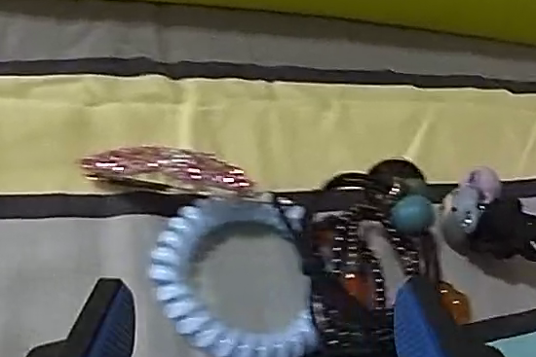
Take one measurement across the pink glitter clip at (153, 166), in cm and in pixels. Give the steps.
Real size ≈ 5.0 cm
Opposite edges: (86, 156), (252, 181)
Size in pixels = √((252 − 86)² + (181 − 156)²) = 168 px
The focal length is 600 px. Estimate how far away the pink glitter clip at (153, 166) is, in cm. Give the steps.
Distance = focal length × real size ÷ size in pixels = 600 × 5.0 ÷ 168 = 17.9 cm
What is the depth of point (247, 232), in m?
0.17
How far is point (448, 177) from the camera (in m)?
0.21
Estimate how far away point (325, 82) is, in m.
0.22
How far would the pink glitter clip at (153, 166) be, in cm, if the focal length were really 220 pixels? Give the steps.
Distance = focal length × real size ÷ size in pixels = 220 × 5.0 ÷ 168 = 6.5 cm
